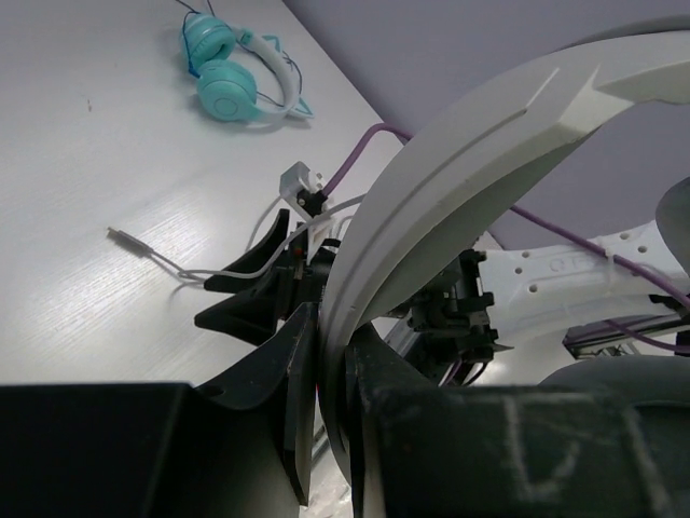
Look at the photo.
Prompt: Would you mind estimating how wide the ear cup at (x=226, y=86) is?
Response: 3.2 inches.

